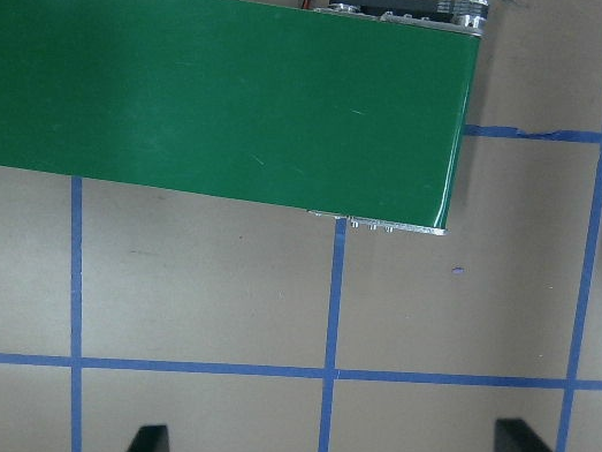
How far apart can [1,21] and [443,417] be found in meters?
0.522

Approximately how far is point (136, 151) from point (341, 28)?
184 mm

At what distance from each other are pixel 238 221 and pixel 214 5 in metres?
0.187

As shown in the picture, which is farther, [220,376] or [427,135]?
[220,376]

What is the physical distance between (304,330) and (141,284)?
0.161 m

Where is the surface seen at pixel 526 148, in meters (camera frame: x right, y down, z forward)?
(0.207, -0.071, 0.493)

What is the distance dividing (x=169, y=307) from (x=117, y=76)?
0.216 m

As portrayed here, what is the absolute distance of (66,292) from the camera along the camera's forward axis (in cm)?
49.8

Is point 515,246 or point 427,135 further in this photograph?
point 515,246

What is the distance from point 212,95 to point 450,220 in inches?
9.71

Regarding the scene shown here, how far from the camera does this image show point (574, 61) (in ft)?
1.587

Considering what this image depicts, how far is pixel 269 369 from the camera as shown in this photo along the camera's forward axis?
1.694 ft

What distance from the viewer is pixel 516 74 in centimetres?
48.4

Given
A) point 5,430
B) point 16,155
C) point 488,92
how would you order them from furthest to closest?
point 5,430
point 488,92
point 16,155

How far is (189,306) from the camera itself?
50.4 cm

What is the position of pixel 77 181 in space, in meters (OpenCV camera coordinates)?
(-0.204, -0.041, 0.483)

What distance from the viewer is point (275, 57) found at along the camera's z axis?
408 mm

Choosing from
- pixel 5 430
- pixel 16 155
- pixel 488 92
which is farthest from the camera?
pixel 5 430

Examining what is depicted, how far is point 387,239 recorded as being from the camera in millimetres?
501

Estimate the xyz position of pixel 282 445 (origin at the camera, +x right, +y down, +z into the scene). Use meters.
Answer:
(-0.018, 0.219, 0.528)

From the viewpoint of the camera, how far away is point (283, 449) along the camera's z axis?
0.529 meters

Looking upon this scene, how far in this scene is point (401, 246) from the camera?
503 mm
